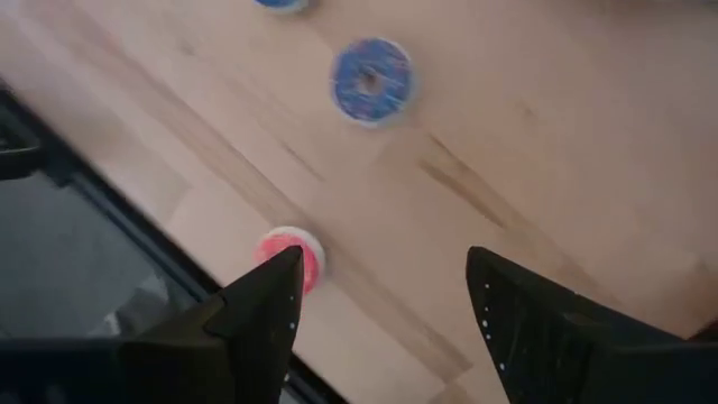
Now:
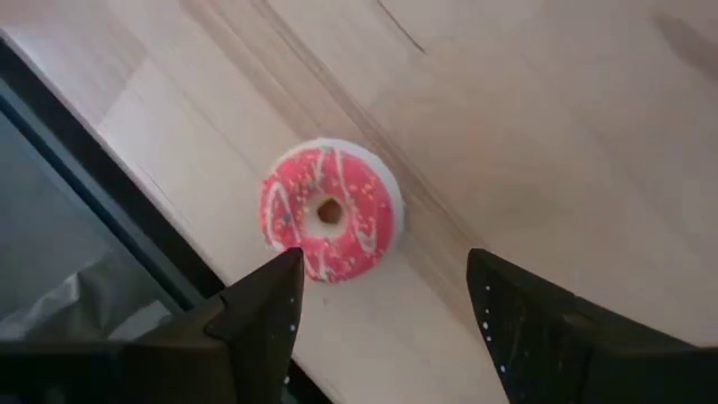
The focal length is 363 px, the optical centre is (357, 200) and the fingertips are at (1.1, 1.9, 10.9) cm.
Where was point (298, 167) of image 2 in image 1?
[272, 243]
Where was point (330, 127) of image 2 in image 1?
[287, 219]
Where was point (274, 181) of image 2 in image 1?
[260, 250]
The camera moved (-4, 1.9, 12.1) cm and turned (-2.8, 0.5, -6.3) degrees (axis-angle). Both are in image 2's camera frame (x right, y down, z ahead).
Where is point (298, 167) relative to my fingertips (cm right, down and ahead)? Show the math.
In image 1: (272, 243)
Lens distortion: small
With the camera's turn undone = (272, 243) rotated by (2.8, -0.5, 6.3) degrees = (266, 215)
Parallax in y = 215 - 167 = 48 px
Pixels from centre = 215 - 200 = 15 px
Depth = (focal length × move down - pixels from centre × move ahead) / parallax = (363 × 1.9 - 15 × 12.1) / 48 = (689.7 - 181.5) / 48 = 508.2 / 48 = 10.6 cm
Right of the camera = (x - centre x) × depth / focal length = (298 - 357) × 10.6 / 363 = -1.7 cm
Down from the camera = (y - centre y) × depth / focal length = (167 - 200) × 10.6 / 363 = -1.0 cm
From the fingertips = (right, down, depth) - fingertips = (-1.7, -1.0, 10.6) - (1.1, 1.9, 10.9) = (-2.8, -2.9, -0.3) cm
Between the fingers? no
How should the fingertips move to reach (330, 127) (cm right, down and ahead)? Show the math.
In image 1: (287, 219)
Lens distortion: small
With the camera's turn undone = (287, 219) rotated by (2.8, -0.5, 6.3) degrees = (283, 193)
Parallax in y = 193 - 127 = 66 px
Pixels from centre = 193 - 200 = -7 px
Depth = (focal length × move down - pixels from centre × move ahead) / parallax = (363 × 1.9 - (-7) × 12.1) / 66 = (689.7 - (-84.7)) / 66 = 774.4 / 66 = 11.7 cm
Right of the camera = (x - centre x) × depth / focal length = (330 - 357) × 11.7 / 363 = -0.9 cm
Down from the camera = (y - centre y) × depth / focal length = (127 - 200) × 11.7 / 363 = -2.4 cm
From the fingertips = (right, down, depth) - fingertips = (-0.9, -2.4, 11.7) - (1.1, 1.9, 10.9) = (-2.0, -4.3, 0.8) cm
Between the fingers? no
